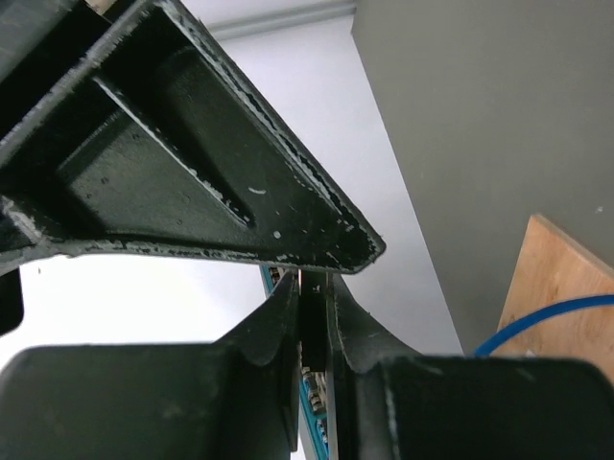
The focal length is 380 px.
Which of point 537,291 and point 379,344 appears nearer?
point 379,344

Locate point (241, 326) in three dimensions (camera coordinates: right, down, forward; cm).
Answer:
(-1.7, 2.3, 9.0)

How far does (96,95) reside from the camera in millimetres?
84

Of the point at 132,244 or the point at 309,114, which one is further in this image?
the point at 309,114

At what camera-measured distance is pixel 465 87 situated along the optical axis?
1.561ft

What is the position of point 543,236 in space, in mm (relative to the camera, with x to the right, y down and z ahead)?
(247, 6, 397)

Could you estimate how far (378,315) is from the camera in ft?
2.306

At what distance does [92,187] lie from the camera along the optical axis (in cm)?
9.3

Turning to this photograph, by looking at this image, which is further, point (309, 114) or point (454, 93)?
point (309, 114)

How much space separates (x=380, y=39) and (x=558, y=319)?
1.785ft

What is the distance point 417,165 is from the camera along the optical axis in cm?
67.0

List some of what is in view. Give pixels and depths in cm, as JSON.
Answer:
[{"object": "plug", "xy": [313, 331], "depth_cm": 11.9}]

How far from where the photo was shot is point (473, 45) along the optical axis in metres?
0.440

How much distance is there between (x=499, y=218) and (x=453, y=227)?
0.128 metres

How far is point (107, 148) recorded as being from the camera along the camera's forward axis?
92 millimetres

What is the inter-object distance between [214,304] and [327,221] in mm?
630

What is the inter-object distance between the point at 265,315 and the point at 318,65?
0.785 metres

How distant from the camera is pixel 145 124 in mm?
88
